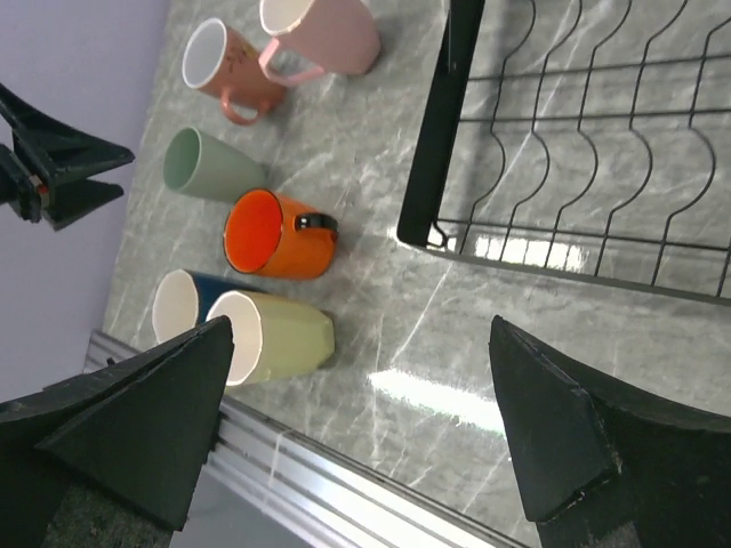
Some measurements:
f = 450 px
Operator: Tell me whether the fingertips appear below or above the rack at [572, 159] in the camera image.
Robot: The fingertips appear below the rack at [572, 159] in the camera image.
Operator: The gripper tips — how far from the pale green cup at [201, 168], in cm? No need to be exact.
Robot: roughly 40 cm
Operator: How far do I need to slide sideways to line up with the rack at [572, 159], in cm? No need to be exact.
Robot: Maybe 16 cm right.
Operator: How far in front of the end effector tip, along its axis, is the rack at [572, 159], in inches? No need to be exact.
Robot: Estimated 9 in.
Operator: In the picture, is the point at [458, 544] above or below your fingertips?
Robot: The point at [458, 544] appears below the fingertips in the picture.
